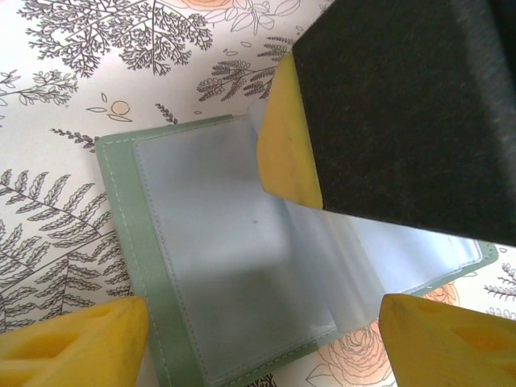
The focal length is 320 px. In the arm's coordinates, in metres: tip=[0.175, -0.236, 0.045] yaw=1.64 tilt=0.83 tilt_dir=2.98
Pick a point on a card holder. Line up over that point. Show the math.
Card holder: pixel (210, 242)
Where the gripper would land: (248, 308)
Offset right in the image ≈ -0.016 m
Offset up in the image ≈ 0.025 m
Image right, in the arm's axes = (cos(yaw), sin(yaw)) = (cos(1.64), sin(1.64)) = (-0.069, 0.998)
Image up, in the arm's axes = (-sin(yaw), cos(yaw)) = (-0.998, -0.069)
Move = offset right · image right + offset up · image up = -0.016 · (-0.069, 0.998) + 0.025 · (-0.998, -0.069) = (-0.024, -0.018) m
New position = tip + move = (0.175, -0.236) + (-0.024, -0.018) = (0.151, -0.254) m
Length of the move = √((-0.024)² + (-0.018)²) = 0.030 m
Lined up already (within 0.02 m)? 0.030 ≥ 0.02, so no
